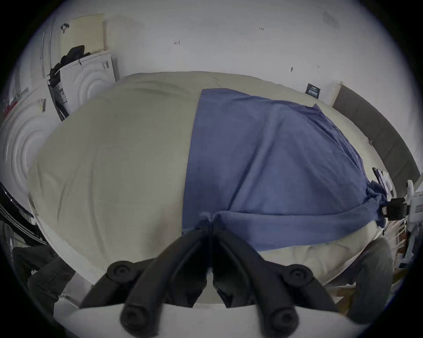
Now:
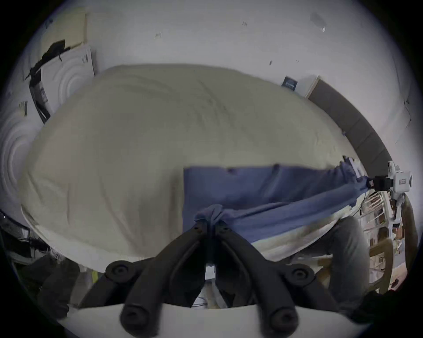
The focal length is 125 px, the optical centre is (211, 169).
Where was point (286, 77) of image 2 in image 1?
[309, 84]
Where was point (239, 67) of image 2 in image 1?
[260, 75]
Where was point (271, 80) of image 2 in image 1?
[294, 88]
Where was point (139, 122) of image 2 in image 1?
[145, 122]
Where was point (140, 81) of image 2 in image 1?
[155, 85]
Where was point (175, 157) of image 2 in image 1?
[176, 162]
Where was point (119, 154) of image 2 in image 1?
[116, 156]
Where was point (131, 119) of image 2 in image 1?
[137, 120]
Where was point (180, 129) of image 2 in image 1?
[189, 130]
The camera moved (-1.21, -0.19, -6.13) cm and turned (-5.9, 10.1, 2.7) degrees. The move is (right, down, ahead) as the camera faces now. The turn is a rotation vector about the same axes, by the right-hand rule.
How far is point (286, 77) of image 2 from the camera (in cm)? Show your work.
Same point in image 1: (309, 84)
Lens distortion: too large to triangulate
Depth by eye ≈ 88.7 cm
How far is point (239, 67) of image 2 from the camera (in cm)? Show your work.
Same point in image 1: (260, 75)
Lens distortion: too large to triangulate
Depth by eye ≈ 83.7 cm
